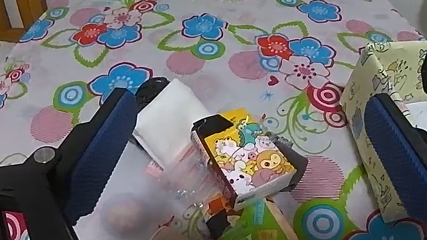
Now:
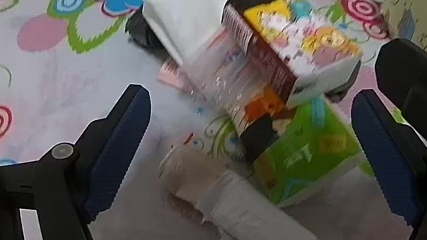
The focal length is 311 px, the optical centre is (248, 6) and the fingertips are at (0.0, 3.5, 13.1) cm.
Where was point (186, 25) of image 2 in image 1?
[163, 142]
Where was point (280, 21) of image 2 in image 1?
[231, 146]
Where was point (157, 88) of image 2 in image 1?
[147, 180]
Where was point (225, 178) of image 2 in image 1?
out of view
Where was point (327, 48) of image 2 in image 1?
[264, 170]
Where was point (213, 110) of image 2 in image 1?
[188, 199]
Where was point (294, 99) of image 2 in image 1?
[240, 205]
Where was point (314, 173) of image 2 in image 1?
out of view
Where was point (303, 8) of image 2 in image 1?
[251, 134]
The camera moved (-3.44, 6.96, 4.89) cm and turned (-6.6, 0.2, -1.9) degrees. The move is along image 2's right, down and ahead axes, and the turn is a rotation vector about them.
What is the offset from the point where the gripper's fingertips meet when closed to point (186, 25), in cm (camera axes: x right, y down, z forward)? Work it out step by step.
Match in image 1: (163, 142)
Lens distortion: too large to triangulate
Depth by eye ≈ 19.2 cm
Right of the camera = (x - centre x) * depth / focal length = (186 - 248) * 19.2 / 311 = -3.8 cm
Down from the camera = (y - centre y) * depth / focal length = (25 - 6) * 19.2 / 311 = 1.2 cm
From the fingertips = (right, down, depth) - fingertips = (-3.8, 1.2, 19.2) - (0.0, 3.5, 13.1) = (-3.8, -2.3, 6.1) cm
Between the fingers? no
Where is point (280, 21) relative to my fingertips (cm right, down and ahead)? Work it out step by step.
Match in image 1: (231, 146)
Lens distortion: too large to triangulate
Depth by eye ≈ 17.2 cm
Right of the camera = (x - centre x) * depth / focal length = (280 - 248) * 17.2 / 311 = 1.8 cm
Down from the camera = (y - centre y) * depth / focal length = (21 - 6) * 17.2 / 311 = 0.8 cm
From the fingertips = (right, down, depth) - fingertips = (1.8, 0.8, 17.2) - (0.0, 3.5, 13.1) = (1.8, -2.7, 4.1) cm
Between the fingers? no
